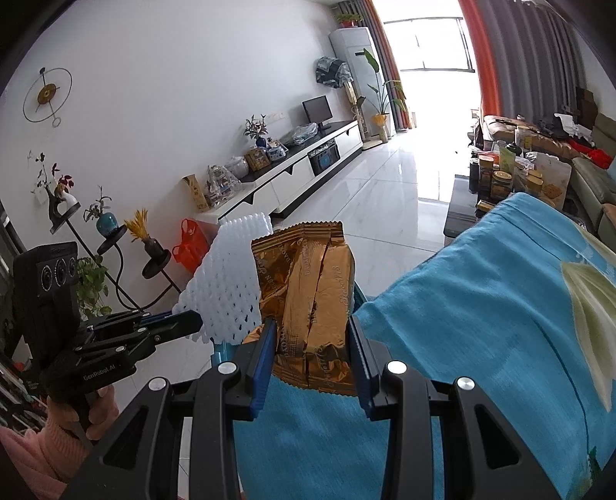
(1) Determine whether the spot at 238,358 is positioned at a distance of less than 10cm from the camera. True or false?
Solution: True
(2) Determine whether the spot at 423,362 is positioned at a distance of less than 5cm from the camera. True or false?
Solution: False
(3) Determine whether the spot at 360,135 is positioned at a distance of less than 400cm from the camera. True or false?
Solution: True
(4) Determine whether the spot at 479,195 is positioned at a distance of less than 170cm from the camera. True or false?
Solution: True
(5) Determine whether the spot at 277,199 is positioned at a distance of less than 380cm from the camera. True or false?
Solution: True
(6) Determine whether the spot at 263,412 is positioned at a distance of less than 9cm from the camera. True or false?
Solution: False
